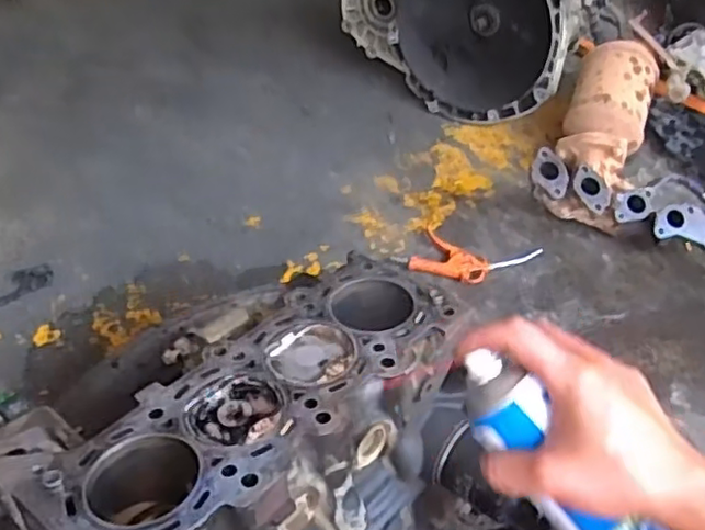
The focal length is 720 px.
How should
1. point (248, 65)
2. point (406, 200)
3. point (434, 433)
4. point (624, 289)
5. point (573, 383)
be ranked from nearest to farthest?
point (573, 383) → point (434, 433) → point (624, 289) → point (406, 200) → point (248, 65)

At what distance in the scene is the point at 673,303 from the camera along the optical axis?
108.2 centimetres

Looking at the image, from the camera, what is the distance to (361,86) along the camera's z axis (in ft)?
4.789

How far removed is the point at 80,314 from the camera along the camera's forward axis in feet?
3.550

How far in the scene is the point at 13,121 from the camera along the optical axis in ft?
4.459

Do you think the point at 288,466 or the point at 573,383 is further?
the point at 288,466

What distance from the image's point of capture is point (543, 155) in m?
1.106

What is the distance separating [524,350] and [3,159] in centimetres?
113.6

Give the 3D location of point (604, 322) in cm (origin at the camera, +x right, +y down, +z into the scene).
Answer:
(39.1, 8.8, 107.9)

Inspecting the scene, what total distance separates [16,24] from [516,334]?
1.514m

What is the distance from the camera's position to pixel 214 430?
0.543 meters

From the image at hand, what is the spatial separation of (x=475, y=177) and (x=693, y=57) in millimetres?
491

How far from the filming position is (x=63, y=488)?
506mm

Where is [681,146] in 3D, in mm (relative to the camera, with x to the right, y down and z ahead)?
(626, -226, 1315)

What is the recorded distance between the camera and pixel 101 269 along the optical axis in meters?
1.138

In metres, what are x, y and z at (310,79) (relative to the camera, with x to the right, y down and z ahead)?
(-0.081, -0.376, 1.477)

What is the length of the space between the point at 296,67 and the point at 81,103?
41.4 cm

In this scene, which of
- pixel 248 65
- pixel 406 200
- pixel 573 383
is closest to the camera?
pixel 573 383

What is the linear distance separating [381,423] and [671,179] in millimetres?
928

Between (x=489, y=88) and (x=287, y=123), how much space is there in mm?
408

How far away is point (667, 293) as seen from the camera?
3.587ft

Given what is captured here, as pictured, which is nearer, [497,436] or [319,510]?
[497,436]

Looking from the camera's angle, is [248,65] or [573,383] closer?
[573,383]
